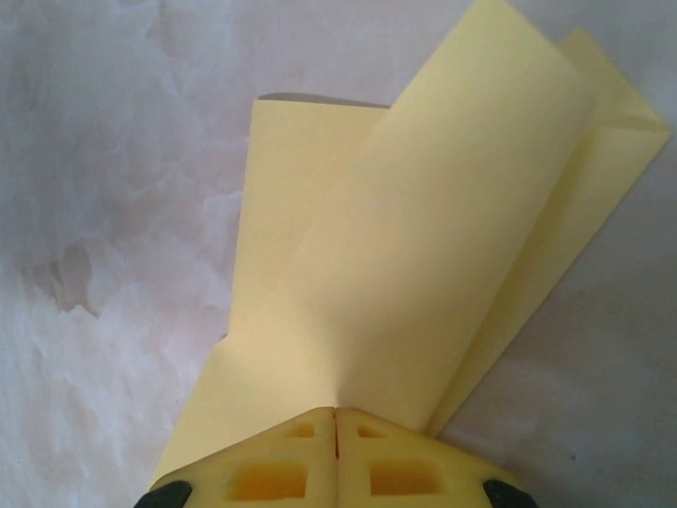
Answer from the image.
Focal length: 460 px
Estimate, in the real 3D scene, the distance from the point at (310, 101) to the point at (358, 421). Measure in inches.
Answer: 2.5 in
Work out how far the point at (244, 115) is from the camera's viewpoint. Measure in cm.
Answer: 10.8 cm
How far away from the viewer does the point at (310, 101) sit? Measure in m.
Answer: 0.095 m
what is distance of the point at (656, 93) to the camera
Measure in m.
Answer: 0.059 m
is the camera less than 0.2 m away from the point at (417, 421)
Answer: Yes
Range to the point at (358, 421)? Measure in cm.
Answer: 8.3 cm
